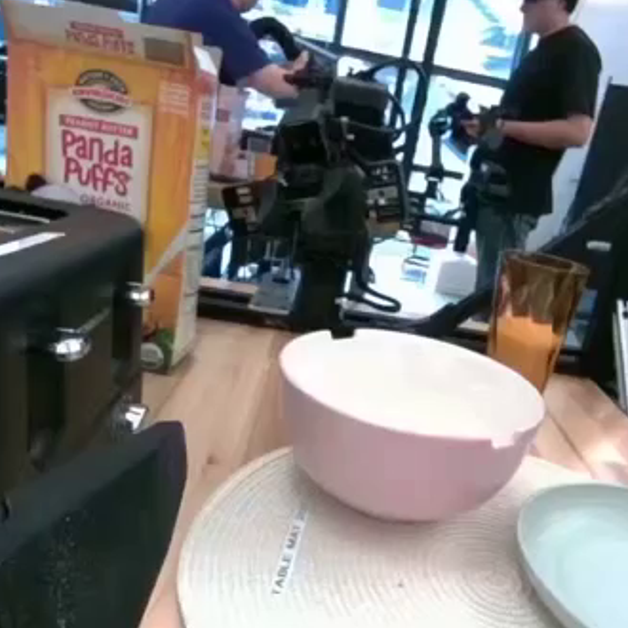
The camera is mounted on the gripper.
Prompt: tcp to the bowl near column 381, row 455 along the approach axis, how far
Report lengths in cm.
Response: 21.2

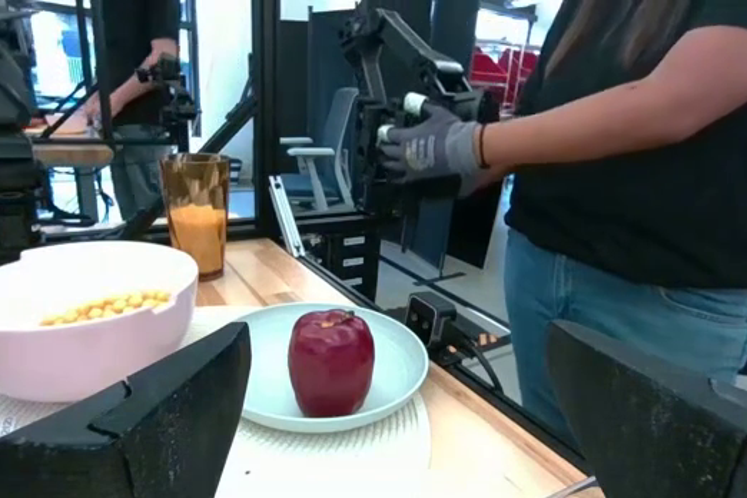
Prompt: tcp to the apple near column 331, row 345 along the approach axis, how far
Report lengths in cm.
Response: 18.9

